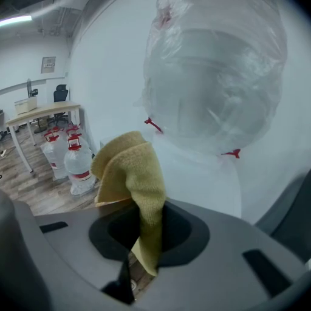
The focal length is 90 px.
<question>Is the cloth at (133, 182) out past 20 cm from the camera?</question>
<answer>no</answer>
<question>the depth at point (73, 204)? I need it in centimeters.</question>
<answer>65.3 cm</answer>
<question>depth from camera for point (78, 197)
I need it in centimeters.</question>
<answer>71.8 cm</answer>
<question>Depth order question: does point (124, 191) come after point (111, 80) going away from the camera?</question>
<answer>no</answer>
<question>What's the as-the-crow-flies distance from point (73, 204) to the cloth at (133, 182)? I need it in centimeters.</question>
<answer>105.4 cm</answer>
<question>Estimate the camera's range to point (161, 204). I need it in centimeters.</question>
<answer>8.5 cm</answer>
